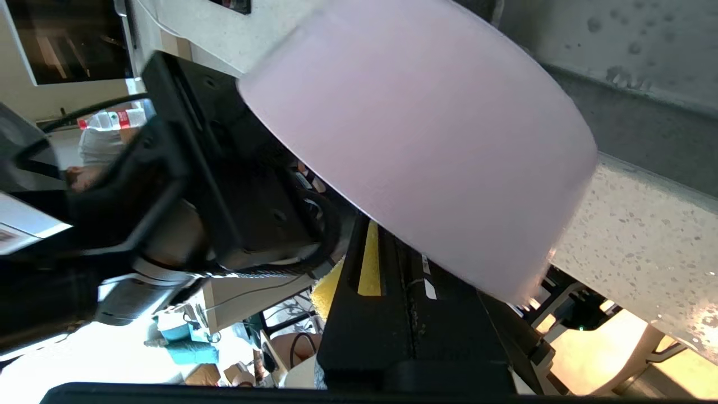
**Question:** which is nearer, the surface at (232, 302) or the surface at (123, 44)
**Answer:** The surface at (123, 44).

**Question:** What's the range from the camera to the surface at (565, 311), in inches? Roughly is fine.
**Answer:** Approximately 42 inches.

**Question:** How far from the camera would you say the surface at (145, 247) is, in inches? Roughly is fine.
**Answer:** Approximately 8 inches.

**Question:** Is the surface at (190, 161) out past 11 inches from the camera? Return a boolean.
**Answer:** False

